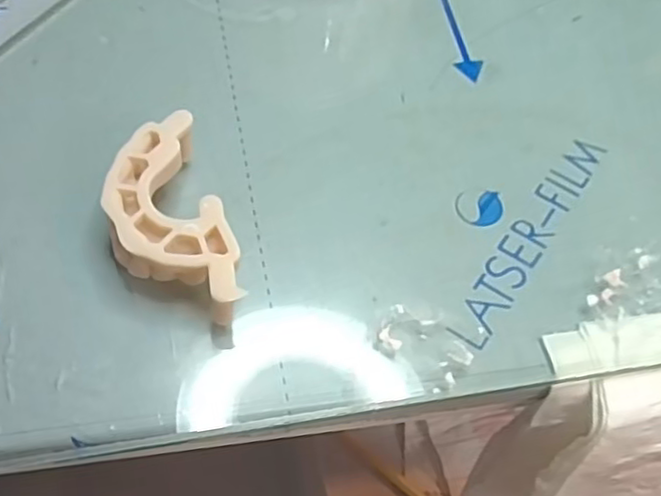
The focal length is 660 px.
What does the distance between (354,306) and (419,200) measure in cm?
3.9

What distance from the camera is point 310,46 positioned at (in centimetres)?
21.7

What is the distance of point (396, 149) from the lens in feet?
0.67

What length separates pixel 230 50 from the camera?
214 mm

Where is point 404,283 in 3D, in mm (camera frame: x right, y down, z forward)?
(18, 10, 181)

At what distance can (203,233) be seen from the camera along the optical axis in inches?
6.15

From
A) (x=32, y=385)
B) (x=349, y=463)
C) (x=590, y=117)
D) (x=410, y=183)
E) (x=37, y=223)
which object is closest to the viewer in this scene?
(x=32, y=385)

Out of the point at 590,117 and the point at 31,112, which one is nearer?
the point at 31,112

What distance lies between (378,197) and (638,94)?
0.09 m

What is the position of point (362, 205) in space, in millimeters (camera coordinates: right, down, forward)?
(8, -11, 191)

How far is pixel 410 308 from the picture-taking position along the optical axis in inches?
6.97

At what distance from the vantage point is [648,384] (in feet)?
0.58

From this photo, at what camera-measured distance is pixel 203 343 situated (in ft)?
0.54

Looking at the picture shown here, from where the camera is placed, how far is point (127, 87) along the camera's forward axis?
20.3 centimetres

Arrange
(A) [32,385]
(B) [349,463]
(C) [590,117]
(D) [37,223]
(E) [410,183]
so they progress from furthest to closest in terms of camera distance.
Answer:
(B) [349,463], (C) [590,117], (E) [410,183], (D) [37,223], (A) [32,385]

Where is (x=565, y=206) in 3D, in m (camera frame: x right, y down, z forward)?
(0.064, -0.011, 0.200)

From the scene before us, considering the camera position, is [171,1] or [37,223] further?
[171,1]

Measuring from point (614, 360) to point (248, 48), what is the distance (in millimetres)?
138

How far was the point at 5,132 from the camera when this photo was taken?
0.19m

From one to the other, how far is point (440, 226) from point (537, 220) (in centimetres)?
2.7

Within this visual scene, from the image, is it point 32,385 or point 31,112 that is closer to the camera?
point 32,385

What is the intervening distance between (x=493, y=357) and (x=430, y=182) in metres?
0.05

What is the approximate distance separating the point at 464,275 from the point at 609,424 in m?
0.05
